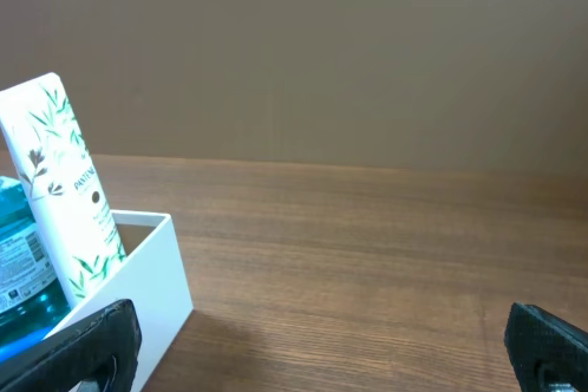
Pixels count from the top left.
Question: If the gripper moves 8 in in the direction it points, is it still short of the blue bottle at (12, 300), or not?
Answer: no

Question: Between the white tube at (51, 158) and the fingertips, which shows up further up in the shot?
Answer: the white tube at (51, 158)

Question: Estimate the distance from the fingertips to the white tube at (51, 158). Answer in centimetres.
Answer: 23.6

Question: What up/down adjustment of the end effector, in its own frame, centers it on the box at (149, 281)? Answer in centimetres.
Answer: 11.5 down

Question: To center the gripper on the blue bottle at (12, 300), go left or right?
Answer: left

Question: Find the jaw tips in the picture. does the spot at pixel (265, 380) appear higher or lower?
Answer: lower

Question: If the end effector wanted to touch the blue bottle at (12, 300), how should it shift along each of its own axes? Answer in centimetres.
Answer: 24.6 left, 13.4 down and 15.2 forward

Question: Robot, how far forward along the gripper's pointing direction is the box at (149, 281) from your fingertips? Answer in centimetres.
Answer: 15.3

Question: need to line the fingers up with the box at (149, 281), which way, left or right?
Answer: left

